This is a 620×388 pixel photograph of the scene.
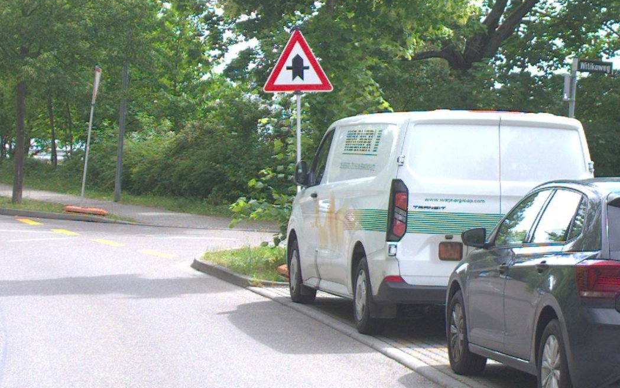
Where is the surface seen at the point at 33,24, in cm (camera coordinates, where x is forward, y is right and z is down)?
(4168, -569, -346)

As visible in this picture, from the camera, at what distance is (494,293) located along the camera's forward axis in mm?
13739

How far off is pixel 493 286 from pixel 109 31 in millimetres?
29930

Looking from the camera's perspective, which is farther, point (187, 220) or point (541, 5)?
point (541, 5)

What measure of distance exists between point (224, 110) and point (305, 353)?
3485 centimetres

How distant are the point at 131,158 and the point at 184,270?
22.5 meters

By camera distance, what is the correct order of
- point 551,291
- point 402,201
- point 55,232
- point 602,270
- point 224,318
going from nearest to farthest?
1. point 602,270
2. point 551,291
3. point 402,201
4. point 224,318
5. point 55,232

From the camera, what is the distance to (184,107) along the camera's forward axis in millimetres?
51040

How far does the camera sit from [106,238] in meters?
34.0

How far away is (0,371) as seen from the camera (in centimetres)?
1541

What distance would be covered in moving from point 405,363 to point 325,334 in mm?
2501

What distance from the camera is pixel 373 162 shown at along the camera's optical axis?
1836 centimetres

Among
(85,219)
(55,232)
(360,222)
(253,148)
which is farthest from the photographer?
(253,148)

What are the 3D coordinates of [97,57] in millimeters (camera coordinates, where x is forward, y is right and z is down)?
(43694, -4588, -2928)

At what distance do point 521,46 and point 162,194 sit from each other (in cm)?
978

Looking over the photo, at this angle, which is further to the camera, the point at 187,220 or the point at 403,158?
the point at 187,220

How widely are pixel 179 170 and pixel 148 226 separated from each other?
27.2 ft

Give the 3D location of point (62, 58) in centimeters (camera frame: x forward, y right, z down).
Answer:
(4137, -505, -274)

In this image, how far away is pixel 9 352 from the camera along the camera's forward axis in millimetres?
16962

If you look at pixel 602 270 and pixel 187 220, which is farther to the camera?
pixel 187 220

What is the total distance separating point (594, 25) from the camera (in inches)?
1945

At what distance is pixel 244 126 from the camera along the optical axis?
46111 millimetres

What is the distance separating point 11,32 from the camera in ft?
138
